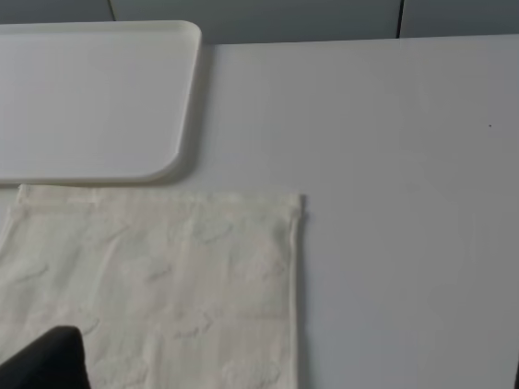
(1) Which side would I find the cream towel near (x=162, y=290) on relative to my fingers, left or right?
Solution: Left!
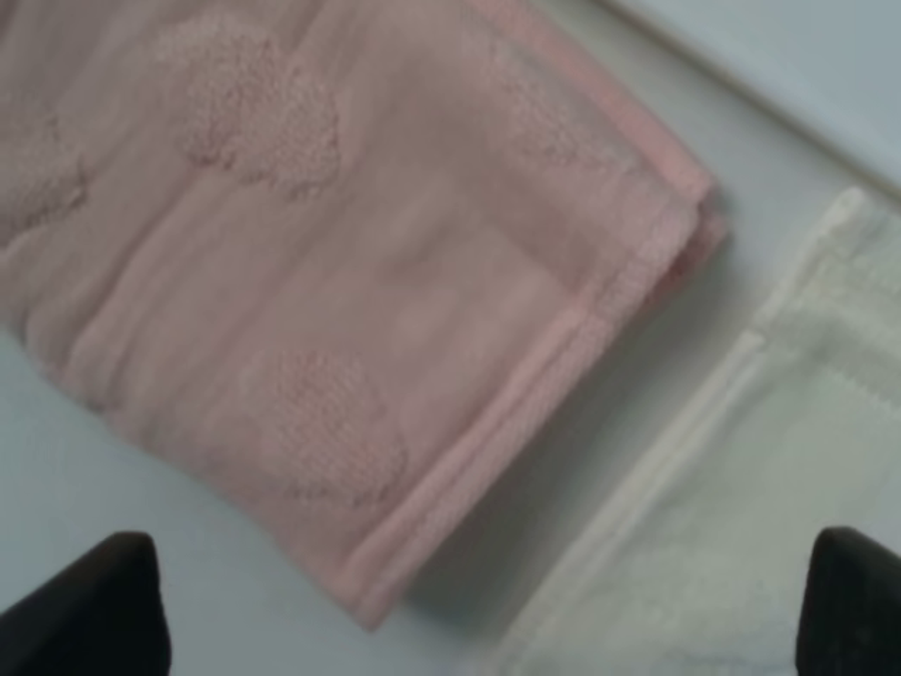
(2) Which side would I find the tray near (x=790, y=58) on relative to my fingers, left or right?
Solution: Right!
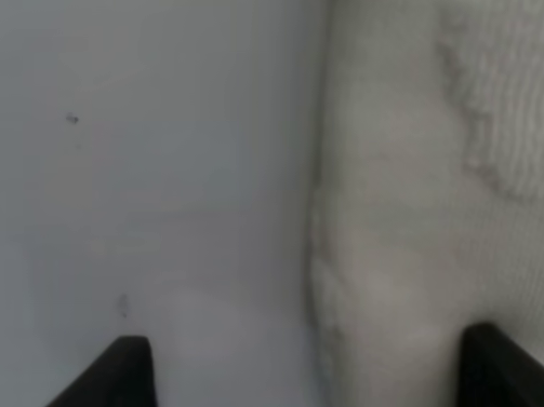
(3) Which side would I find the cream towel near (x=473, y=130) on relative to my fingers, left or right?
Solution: Right!
